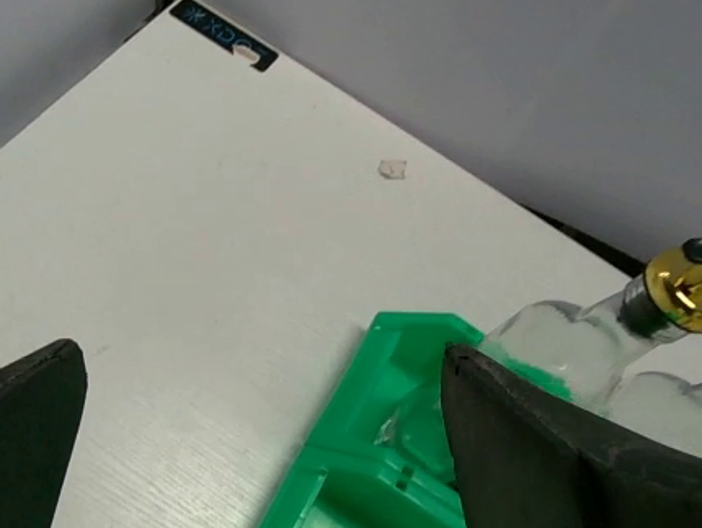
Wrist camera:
When you look at this picture and think about how far things are from the camera, which would you say is nearer, the point at 663,247 or the point at 462,396? Answer: The point at 462,396
When you look at this picture and think about how far things are from the camera, which would you say is nearer, the point at 168,522 or the point at 198,26? Answer: The point at 168,522
When you look at this picture and think about how far things are from the camera, which would you say is nearer, the point at 573,58 or the point at 39,206? Answer: The point at 39,206
What's the as-the-crow-flies distance from the point at 663,247 to the point at 573,58? Round it. Answer: 22 centimetres
Tell me the distance between the camera and the point at 453,255. Round it. Answer: 58 centimetres
